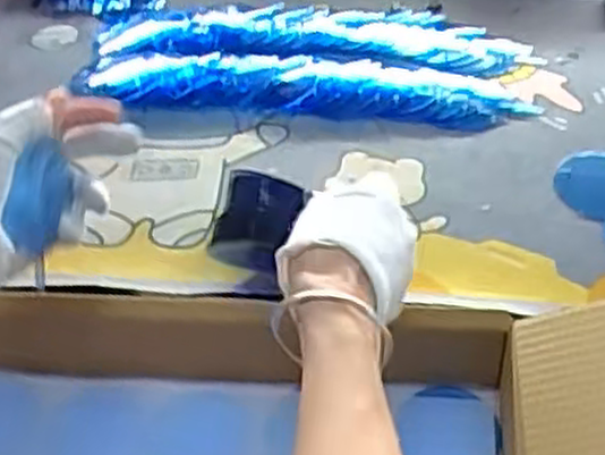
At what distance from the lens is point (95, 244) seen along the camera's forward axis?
61.5 cm

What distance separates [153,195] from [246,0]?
255 mm

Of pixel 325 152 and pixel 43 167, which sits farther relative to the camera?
pixel 325 152

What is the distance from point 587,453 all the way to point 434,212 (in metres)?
0.197

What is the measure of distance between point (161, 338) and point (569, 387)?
0.827 feet

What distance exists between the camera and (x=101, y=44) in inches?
32.91

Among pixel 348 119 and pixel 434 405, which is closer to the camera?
pixel 434 405

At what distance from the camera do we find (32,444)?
57.9 centimetres

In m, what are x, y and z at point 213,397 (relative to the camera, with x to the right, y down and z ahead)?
(-0.056, 0.107, 0.578)

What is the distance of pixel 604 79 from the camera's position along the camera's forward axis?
70.5cm

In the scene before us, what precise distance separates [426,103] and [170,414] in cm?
30.1

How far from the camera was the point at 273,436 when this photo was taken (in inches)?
21.70

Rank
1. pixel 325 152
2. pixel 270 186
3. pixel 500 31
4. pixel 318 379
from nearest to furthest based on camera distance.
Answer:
pixel 318 379
pixel 270 186
pixel 325 152
pixel 500 31

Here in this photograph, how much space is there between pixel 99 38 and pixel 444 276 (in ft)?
1.418

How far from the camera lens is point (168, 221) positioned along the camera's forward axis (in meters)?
0.623

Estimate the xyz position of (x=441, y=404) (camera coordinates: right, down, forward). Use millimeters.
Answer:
(89, 112, 574)

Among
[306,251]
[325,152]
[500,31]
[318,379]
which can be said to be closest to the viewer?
[318,379]

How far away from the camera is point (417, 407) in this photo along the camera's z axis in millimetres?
572

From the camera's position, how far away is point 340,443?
36.9 cm

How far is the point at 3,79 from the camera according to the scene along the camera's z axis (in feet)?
2.542

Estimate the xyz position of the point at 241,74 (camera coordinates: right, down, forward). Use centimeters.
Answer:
(-4.9, -12.4, 72.5)

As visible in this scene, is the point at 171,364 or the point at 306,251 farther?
the point at 171,364

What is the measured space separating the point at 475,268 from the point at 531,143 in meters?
0.137
